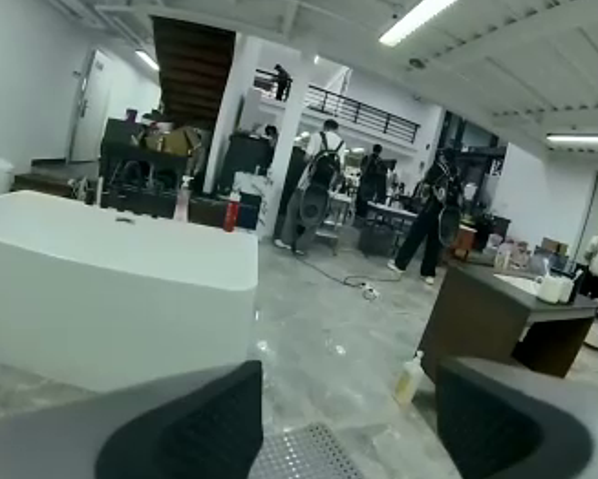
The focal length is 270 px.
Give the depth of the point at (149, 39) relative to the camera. 13.9ft.
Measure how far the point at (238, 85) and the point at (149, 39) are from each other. 7.4ft.
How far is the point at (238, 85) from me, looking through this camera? 13.3ft.
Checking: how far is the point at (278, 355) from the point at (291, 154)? 9.6ft.
